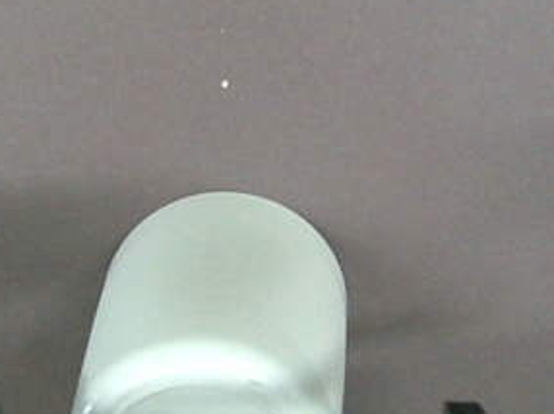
### Where along the depth axis is the spot at x=243, y=22, counting from the camera? In inches, please. Format: JSON
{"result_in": 8.4}

### So is the spot at x=113, y=194 further from the camera than 6 in, would you say? Format: JSON
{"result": true}

### Please tell me the depth of the spot at x=369, y=387 as seen from the camera. In inches, please. Format: JSON
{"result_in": 9.7}

